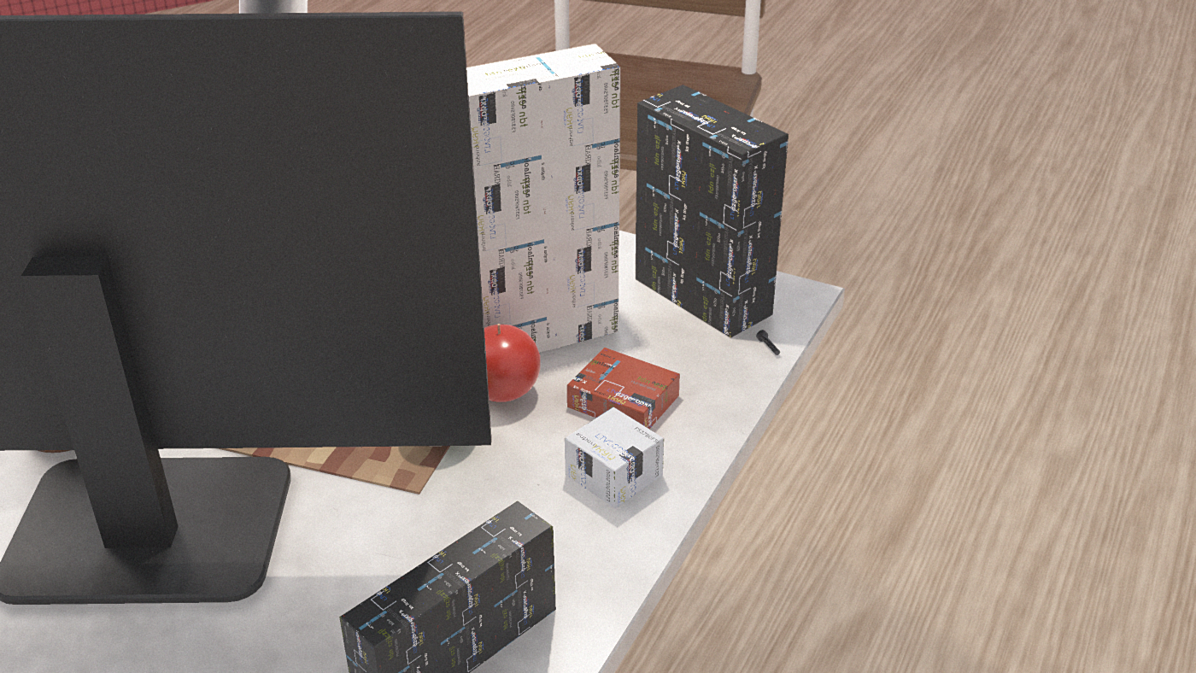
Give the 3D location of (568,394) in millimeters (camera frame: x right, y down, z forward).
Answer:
(-28, 54, 1260)

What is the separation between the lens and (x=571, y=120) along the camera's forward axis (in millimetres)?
1204

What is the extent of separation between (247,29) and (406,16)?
104mm

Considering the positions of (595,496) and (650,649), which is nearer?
(595,496)

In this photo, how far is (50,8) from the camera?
12.786ft

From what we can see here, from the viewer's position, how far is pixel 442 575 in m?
0.968

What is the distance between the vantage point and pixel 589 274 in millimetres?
1309

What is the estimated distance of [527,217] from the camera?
4.073 ft

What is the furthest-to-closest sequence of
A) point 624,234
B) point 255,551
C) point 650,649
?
point 650,649
point 624,234
point 255,551

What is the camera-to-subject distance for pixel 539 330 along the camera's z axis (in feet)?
4.333

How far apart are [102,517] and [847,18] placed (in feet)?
10.853

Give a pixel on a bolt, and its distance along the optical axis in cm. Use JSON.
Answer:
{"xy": [765, 338], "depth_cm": 134.7}

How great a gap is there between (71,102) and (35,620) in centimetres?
42.4

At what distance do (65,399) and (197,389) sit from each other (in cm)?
9.7

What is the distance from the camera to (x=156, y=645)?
103.6 centimetres

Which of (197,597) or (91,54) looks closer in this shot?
(91,54)

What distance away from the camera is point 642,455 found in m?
1.153

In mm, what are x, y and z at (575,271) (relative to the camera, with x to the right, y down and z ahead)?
(-22, -64, 1299)
